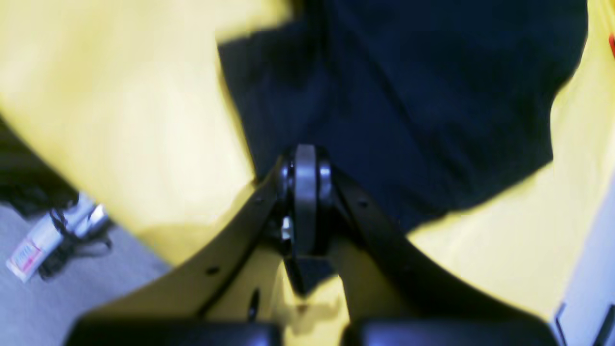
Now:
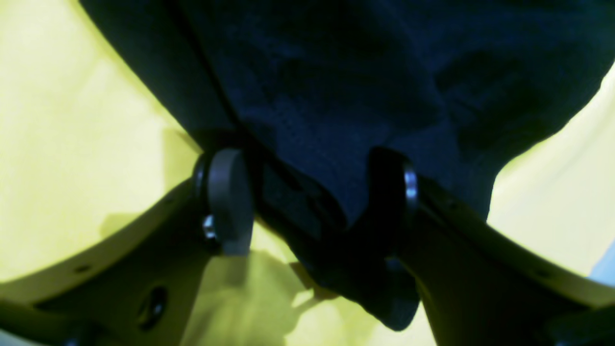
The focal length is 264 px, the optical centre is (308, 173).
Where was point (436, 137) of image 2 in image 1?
[463, 140]
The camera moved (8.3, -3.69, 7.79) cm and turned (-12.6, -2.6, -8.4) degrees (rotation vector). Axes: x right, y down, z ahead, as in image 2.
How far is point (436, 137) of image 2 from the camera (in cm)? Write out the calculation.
In image 1: (463, 140)
Lens distortion: small
Corrected for the turn = (463, 140) rotated by (12.6, 2.6, 8.4) degrees = (495, 103)
Disparity in x = 495 − 436 = 59 px
Pixels from centre = 495 − 308 = 187 px
Depth = (focal length × move right − pixels from centre × move ahead) / disparity = (264 × 8.3 − 187 × 7.79) / 59 = (2191.2 − 1456.73) / 59 = 734.47 / 59 = 12.4 cm
